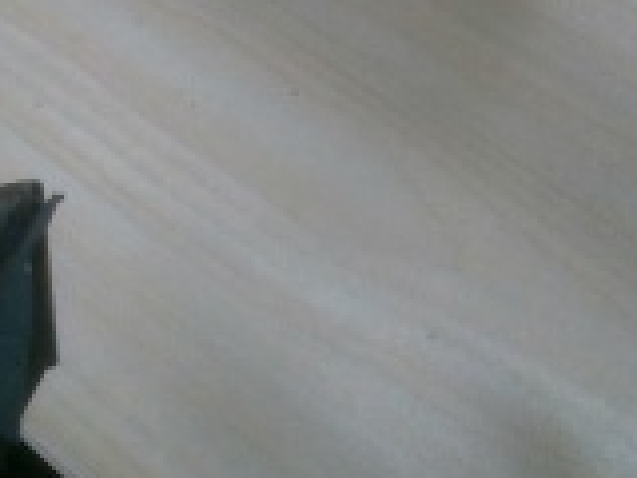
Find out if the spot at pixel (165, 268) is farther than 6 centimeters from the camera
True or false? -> True.
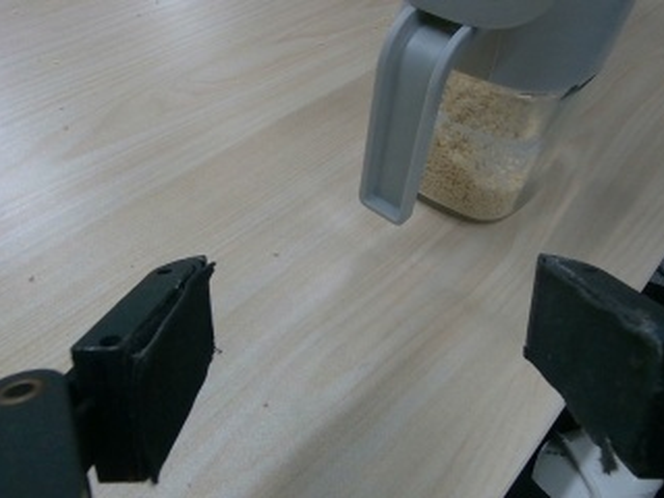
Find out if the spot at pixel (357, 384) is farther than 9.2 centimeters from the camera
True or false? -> True.
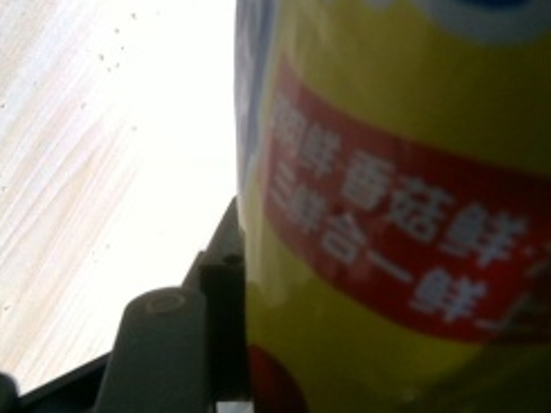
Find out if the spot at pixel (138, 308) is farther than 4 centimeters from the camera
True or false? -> True.
